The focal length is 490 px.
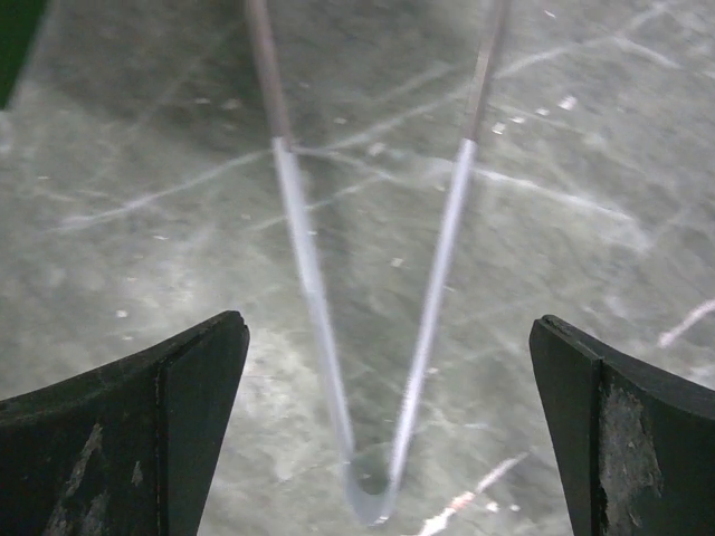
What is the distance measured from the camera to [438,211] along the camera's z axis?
7.88 inches

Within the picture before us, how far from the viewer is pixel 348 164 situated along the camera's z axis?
207 millimetres

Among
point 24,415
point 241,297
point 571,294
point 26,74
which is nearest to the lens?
point 24,415

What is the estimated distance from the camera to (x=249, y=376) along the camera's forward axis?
8.21 inches

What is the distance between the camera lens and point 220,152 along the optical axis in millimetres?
217

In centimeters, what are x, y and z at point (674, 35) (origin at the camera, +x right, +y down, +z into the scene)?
(13.3, -9.8, 18.9)

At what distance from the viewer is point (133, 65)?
0.23 m

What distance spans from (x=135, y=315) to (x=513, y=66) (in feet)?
0.64

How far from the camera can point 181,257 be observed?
21.7 cm

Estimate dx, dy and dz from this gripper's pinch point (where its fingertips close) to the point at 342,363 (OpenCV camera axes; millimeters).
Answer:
(-15, 22, 54)

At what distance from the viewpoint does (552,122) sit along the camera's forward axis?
195 mm

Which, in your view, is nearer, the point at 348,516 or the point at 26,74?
the point at 348,516

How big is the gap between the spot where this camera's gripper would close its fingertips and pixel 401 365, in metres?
0.06

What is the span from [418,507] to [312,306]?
3.64 inches

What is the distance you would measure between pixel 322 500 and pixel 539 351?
11.7cm

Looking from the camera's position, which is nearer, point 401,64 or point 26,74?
point 401,64

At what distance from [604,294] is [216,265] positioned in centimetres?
16.3

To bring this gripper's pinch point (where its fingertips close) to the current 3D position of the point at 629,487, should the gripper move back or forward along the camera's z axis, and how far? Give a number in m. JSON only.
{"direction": "back", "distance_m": 0.069}

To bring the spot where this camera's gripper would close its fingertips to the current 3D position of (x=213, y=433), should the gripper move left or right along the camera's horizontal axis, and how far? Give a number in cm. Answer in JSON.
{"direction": "left", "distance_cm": 4.6}

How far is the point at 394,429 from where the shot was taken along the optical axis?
0.648 feet

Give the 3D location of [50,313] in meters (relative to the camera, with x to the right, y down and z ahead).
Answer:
(-0.133, 0.020, 0.225)

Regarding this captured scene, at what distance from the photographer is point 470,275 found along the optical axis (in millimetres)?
196

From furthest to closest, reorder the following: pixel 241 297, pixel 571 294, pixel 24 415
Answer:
pixel 241 297, pixel 571 294, pixel 24 415

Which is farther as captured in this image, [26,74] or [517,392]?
[26,74]

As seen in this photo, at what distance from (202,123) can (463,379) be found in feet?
0.51

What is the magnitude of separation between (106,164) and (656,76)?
0.787ft

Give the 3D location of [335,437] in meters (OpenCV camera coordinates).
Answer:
(-0.008, 0.070, 0.201)
